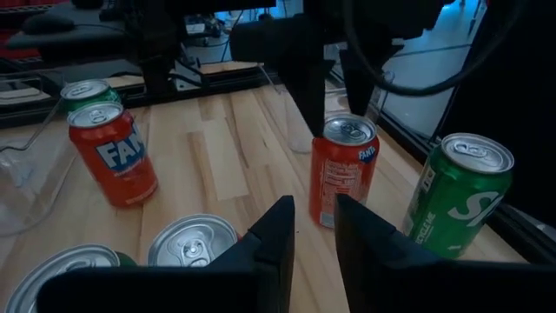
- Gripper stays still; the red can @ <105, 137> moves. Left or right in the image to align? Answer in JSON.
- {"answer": "right"}
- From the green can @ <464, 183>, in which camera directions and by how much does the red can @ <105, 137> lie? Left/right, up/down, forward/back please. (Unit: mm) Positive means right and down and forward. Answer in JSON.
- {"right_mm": -330, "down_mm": -42, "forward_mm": 66}
